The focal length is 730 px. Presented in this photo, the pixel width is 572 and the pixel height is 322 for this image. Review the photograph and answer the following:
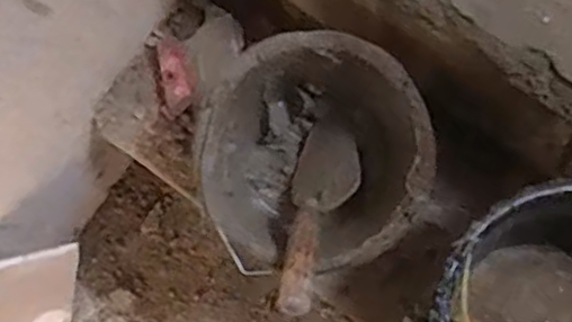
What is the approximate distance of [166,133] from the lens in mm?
982

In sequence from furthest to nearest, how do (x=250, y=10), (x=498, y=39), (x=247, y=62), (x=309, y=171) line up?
(x=250, y=10) > (x=309, y=171) > (x=247, y=62) > (x=498, y=39)

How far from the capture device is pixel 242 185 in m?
0.89

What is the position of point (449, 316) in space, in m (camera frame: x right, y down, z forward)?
(0.159, 0.151, 0.705)

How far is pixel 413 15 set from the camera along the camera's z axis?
74.6 cm

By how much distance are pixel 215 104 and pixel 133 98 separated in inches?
9.81

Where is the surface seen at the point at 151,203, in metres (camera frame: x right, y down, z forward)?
(-0.218, 0.068, 1.191)

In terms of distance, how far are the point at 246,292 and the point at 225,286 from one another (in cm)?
3.4

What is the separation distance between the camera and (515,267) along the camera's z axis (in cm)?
84.7

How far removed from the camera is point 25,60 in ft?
2.60

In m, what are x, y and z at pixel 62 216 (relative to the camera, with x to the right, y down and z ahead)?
(-0.335, 0.084, 1.104)

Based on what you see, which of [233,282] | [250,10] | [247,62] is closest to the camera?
[247,62]

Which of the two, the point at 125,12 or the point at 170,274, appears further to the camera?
the point at 170,274

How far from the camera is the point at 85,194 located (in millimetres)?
1131

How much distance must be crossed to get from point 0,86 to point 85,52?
0.418 ft

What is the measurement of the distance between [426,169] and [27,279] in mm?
560

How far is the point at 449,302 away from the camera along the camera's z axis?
70.9 cm

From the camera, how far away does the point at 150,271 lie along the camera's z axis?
3.851ft

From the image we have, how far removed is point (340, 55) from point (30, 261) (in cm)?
49.7

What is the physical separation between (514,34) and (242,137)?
0.34 m

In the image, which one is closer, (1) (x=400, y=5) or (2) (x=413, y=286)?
(1) (x=400, y=5)

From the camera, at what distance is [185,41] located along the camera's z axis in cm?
97.8

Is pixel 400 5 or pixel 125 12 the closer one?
pixel 400 5
